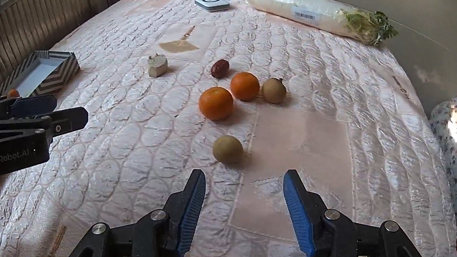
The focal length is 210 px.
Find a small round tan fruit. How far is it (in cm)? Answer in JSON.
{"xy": [227, 147], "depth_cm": 16.6}
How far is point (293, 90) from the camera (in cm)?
24.4
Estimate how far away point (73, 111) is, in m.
0.125
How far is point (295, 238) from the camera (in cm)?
13.5
